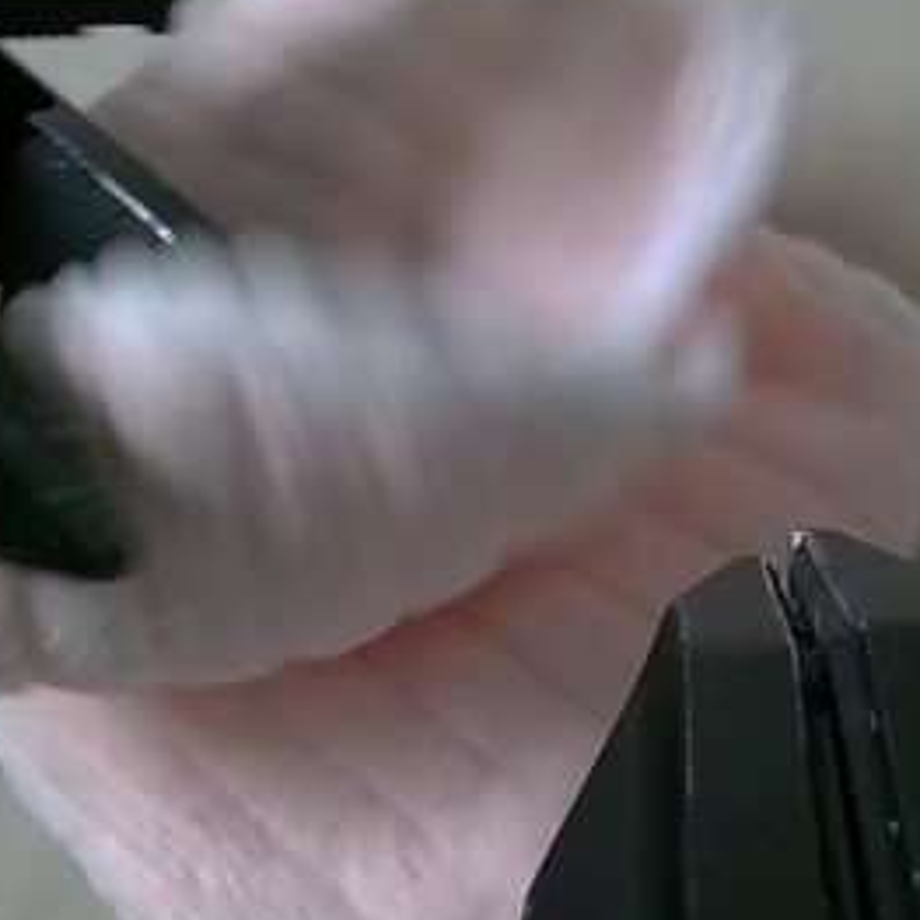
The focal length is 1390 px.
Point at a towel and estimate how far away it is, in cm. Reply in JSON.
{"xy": [397, 869], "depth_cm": 14.2}
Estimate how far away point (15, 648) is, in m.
0.126
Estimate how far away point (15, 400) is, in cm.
11.9
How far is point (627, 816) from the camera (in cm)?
6.8
